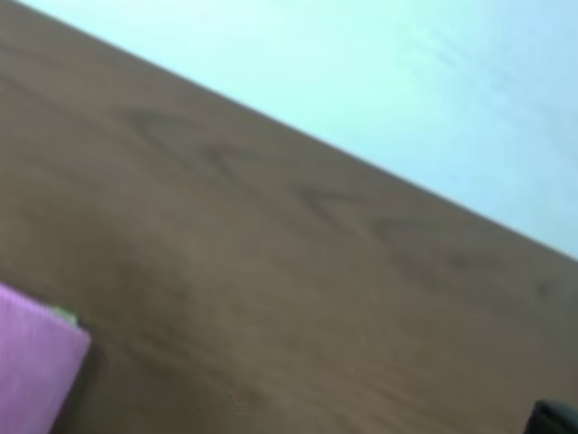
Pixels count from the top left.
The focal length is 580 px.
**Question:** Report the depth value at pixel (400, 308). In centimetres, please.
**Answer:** around 59.6 centimetres

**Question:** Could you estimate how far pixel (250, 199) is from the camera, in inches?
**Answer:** around 23.1 inches

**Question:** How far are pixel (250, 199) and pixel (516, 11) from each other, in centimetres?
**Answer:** around 33.7 centimetres

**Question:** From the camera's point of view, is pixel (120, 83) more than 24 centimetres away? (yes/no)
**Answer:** yes

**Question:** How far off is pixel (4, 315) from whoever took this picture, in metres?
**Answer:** around 0.291 metres

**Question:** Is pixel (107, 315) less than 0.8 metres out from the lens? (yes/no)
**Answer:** yes

